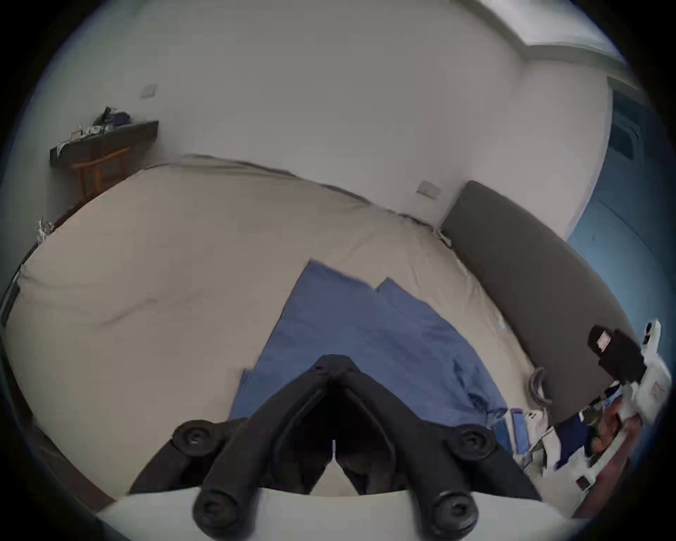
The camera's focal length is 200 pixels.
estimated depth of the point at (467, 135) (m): 0.953
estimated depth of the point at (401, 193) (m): 1.257
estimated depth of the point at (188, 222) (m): 0.471
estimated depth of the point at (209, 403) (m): 0.214
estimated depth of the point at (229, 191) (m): 0.682
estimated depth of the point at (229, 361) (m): 0.277
